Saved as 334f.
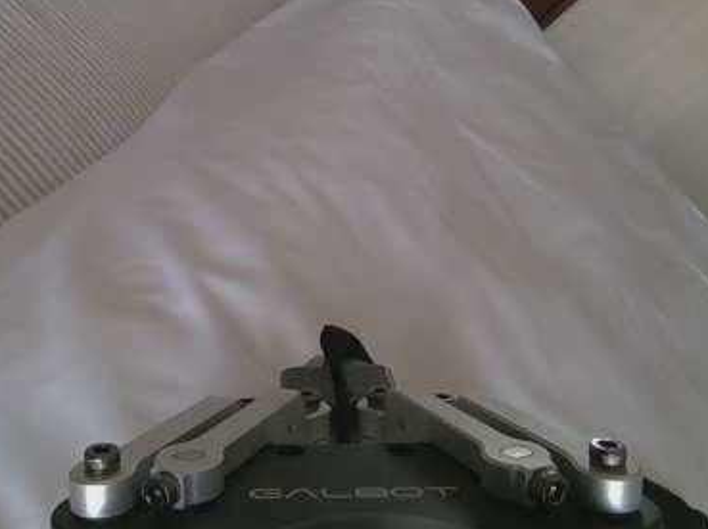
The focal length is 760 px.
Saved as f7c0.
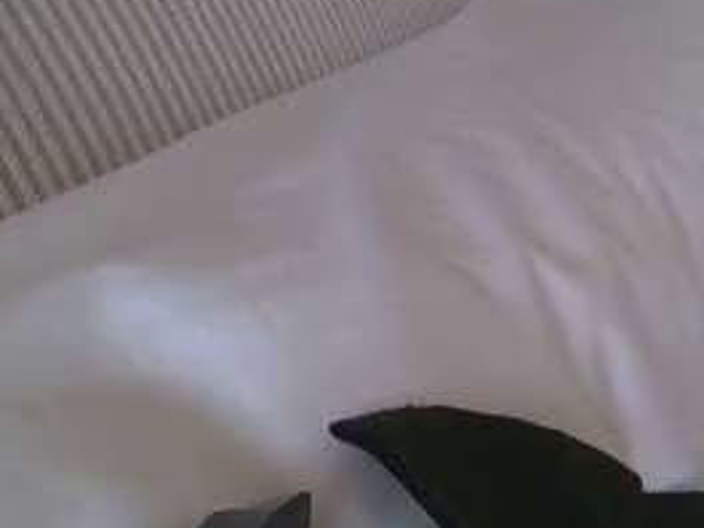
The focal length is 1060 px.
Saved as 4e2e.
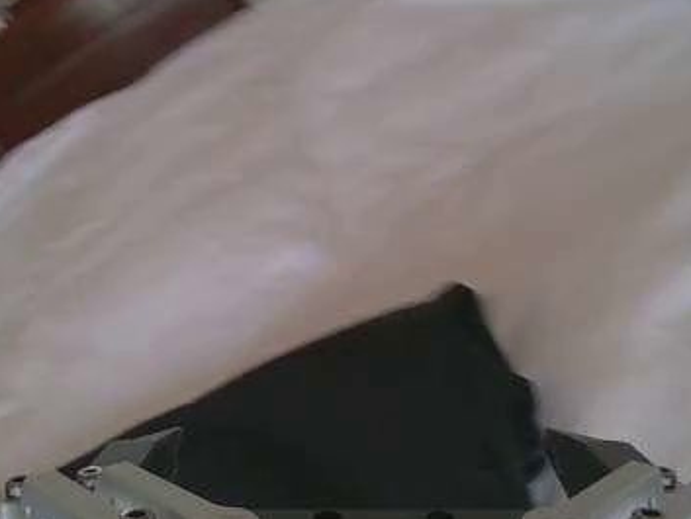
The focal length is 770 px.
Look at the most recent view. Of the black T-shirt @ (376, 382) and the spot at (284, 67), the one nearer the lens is the black T-shirt @ (376, 382).
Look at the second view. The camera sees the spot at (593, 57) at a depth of 0.483 m.
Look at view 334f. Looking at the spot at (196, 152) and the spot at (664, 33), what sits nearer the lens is the spot at (196, 152).
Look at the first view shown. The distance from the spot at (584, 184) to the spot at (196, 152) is 0.528 m.
